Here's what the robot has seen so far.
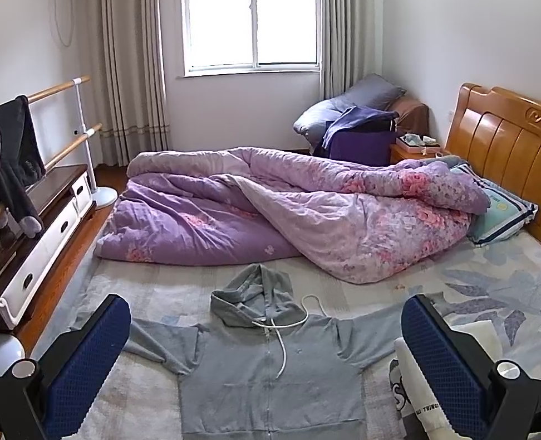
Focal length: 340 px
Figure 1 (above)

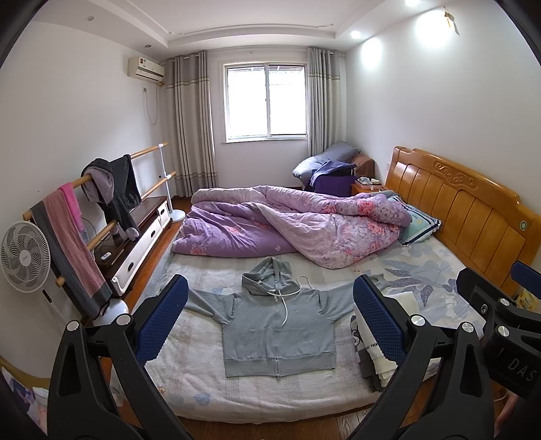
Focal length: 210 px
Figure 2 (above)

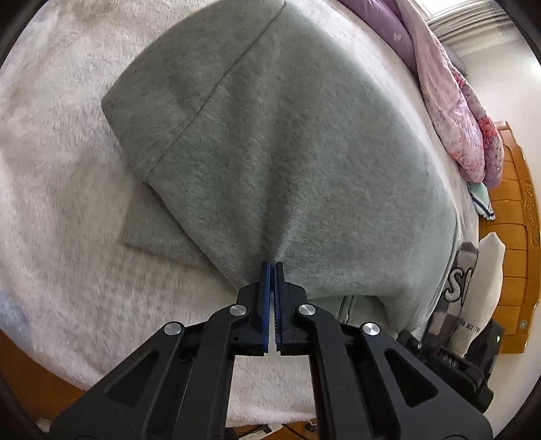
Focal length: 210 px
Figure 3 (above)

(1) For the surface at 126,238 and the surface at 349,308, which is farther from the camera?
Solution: That's the surface at 349,308.
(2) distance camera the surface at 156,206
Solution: I'd say 0.11 metres.
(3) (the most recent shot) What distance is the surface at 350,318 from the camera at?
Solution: Estimated at 0.18 metres.
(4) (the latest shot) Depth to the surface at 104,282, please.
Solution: Roughly 0.09 metres from the viewpoint.
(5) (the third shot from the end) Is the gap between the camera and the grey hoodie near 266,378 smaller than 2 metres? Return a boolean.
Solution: True
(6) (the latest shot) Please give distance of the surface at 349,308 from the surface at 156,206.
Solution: Close to 0.19 metres.
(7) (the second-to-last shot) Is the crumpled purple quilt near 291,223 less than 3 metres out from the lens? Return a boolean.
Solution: True
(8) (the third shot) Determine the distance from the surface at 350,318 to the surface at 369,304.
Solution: Best guess: 0.03 metres.
